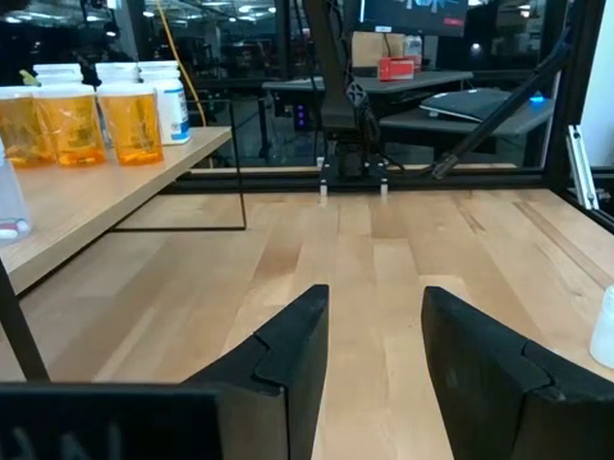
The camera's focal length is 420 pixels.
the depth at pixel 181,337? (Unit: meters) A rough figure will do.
0.38 meters.
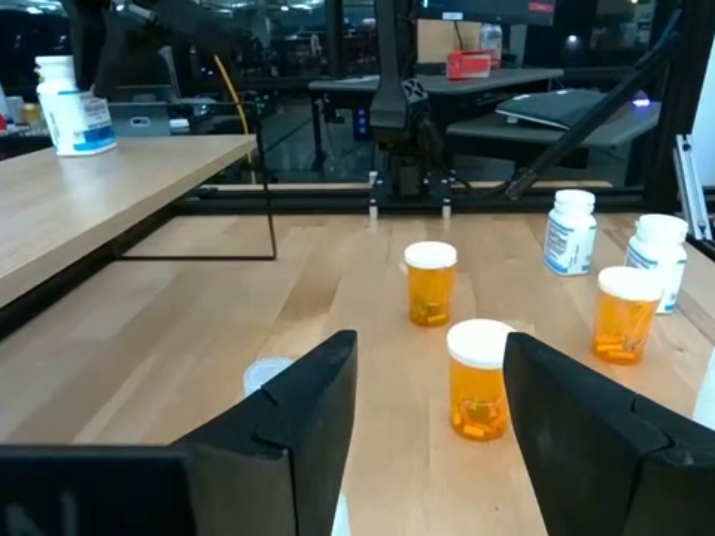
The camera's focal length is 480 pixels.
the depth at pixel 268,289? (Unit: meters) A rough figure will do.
0.52 meters.
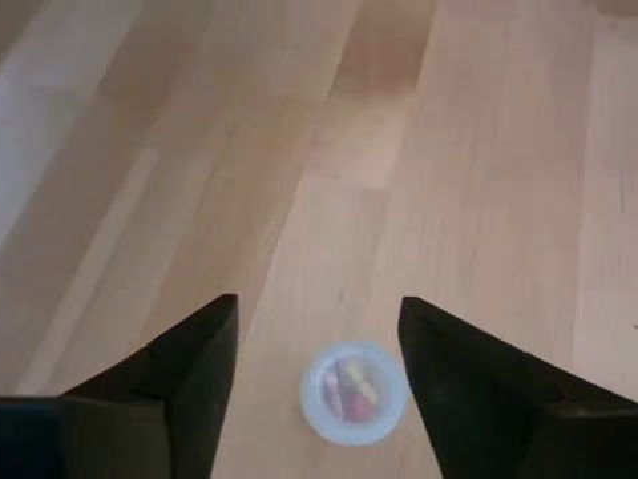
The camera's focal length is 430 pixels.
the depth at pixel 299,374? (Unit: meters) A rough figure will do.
0.19 meters.
